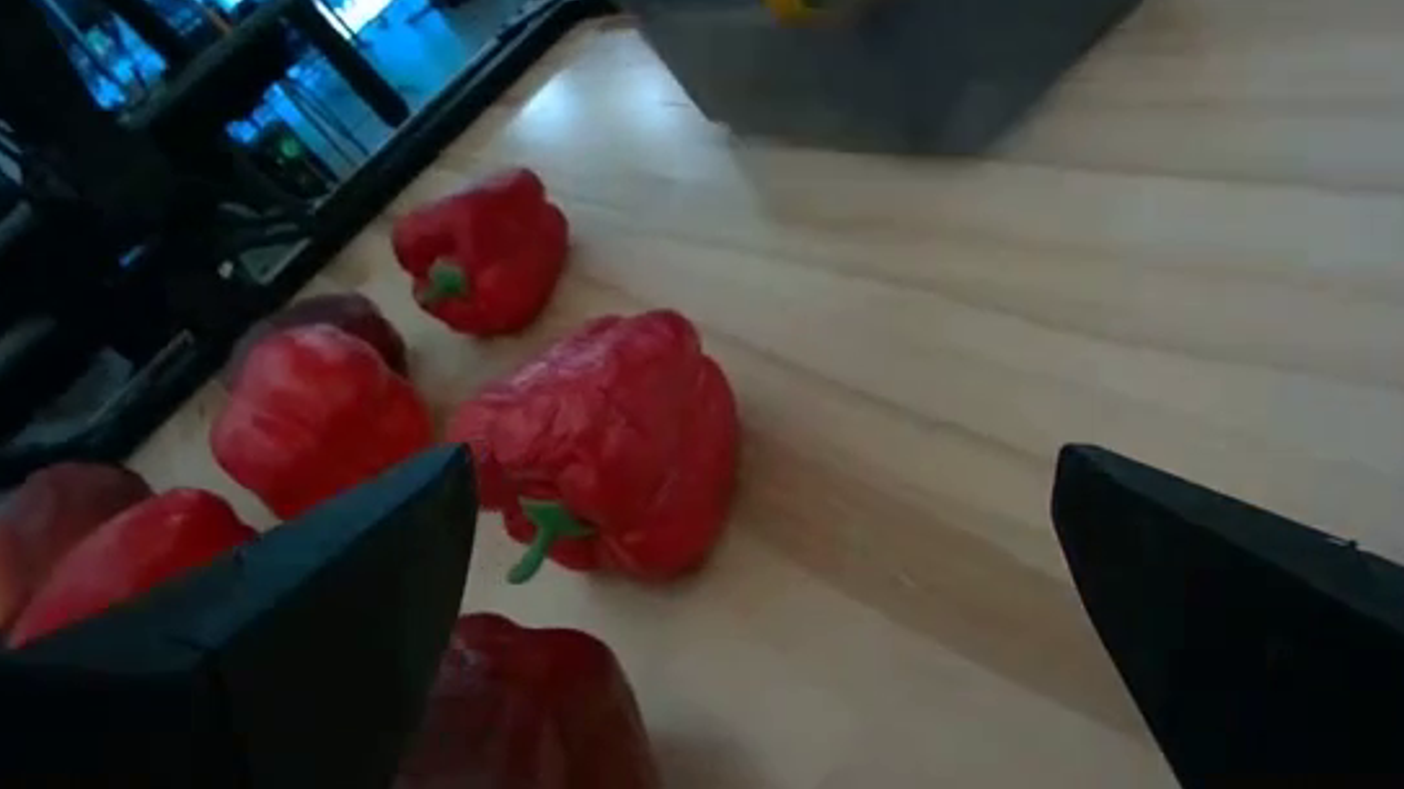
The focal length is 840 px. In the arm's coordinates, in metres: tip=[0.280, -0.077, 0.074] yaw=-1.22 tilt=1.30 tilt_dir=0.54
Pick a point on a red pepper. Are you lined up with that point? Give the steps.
Red pepper: at (598, 446)
Spot straight below the gripper: (1016, 743)
Error right in the image ≈ -0.066 m
Error up in the image ≈ 0.068 m
Image right, in the arm's axes = (cos(yaw), sin(yaw)) = (cos(-1.22), sin(-1.22)) = (0.344, -0.939)
Image up, in the arm's axes = (-sin(yaw), cos(yaw)) = (0.939, 0.344)
Move = error right × image right + error up × image up = -0.066 × (0.344, -0.939) + 0.068 × (0.939, 0.344) = (0.041, 0.085) m
Target = tip + move = (0.280, -0.077) + (0.041, 0.085) = (0.321, 0.008) m
Distance to move = √(0.041² + 0.085²) = 0.094 m
Lined up (within 0.02 m)? 0.094 ≥ 0.02, so no
